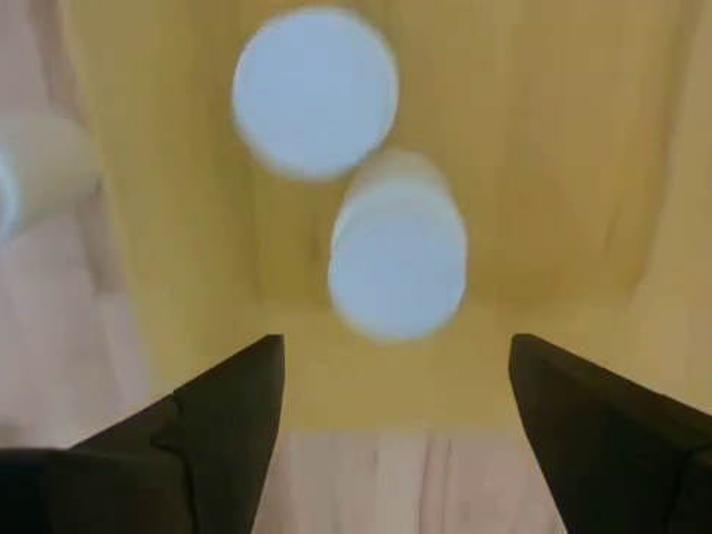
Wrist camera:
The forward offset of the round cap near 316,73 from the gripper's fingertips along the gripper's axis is nineteen millimetres.
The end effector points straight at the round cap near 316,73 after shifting nineteen millimetres to the left and fifty-nine millimetres up.
